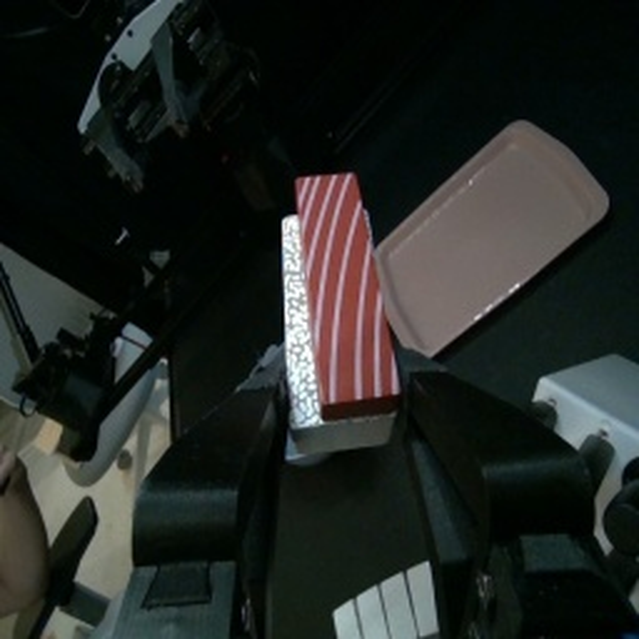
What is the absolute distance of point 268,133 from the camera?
1.884 feet

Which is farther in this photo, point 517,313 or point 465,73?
point 465,73

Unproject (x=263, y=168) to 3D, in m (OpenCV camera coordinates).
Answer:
(-0.087, -0.168, 0.588)

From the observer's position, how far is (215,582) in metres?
0.068

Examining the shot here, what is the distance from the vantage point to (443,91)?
57.8 cm

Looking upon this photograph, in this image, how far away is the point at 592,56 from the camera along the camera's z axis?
0.445m

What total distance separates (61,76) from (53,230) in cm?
21.3

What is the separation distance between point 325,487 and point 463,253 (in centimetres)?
24.2

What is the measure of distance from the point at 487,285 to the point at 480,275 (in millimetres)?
14

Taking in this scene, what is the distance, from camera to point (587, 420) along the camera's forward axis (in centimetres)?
19.7

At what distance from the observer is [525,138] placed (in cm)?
44.6

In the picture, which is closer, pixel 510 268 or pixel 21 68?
pixel 510 268

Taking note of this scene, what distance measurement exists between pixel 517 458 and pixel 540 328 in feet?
1.050

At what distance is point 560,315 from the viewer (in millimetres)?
345

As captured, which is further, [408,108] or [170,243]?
[170,243]

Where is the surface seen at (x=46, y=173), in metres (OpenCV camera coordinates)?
(-0.471, -0.185, 0.663)

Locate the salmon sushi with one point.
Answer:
(338, 313)

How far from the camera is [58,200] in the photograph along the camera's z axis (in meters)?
0.689
